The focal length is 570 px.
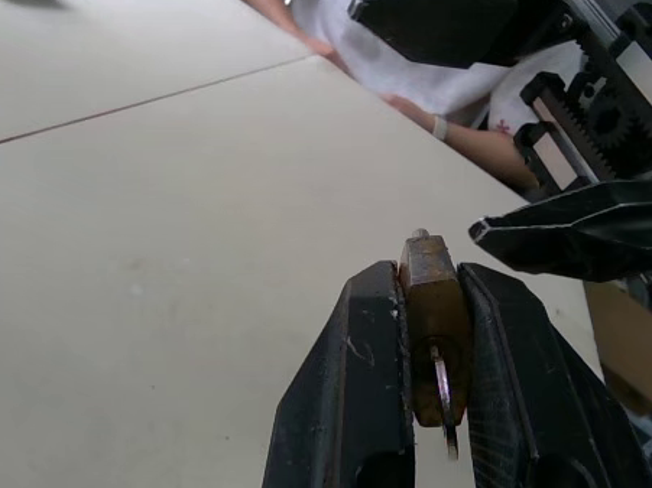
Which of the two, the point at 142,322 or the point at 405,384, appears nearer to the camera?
the point at 405,384

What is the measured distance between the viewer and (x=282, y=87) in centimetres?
53.1

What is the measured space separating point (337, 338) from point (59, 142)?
0.948ft

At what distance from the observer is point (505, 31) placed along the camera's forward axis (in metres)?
0.158

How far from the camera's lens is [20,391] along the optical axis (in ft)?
0.662

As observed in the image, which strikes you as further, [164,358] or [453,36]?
[164,358]

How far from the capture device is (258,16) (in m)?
0.658

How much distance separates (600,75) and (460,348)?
4.37 inches

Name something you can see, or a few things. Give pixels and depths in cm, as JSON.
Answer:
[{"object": "brass padlock", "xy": [431, 321], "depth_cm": 8.5}]

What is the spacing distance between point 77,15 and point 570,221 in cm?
43.1

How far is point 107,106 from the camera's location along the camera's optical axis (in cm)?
36.4

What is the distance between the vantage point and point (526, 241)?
0.393 ft

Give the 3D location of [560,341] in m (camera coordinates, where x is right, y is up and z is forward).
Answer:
(0.031, -0.013, 0.073)

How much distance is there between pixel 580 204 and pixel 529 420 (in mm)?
78

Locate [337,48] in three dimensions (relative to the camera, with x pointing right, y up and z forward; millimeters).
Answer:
(18, 290, 837)

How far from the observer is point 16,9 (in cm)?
40.0

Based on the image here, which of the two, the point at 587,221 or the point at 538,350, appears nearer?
the point at 538,350

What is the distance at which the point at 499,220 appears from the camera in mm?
119
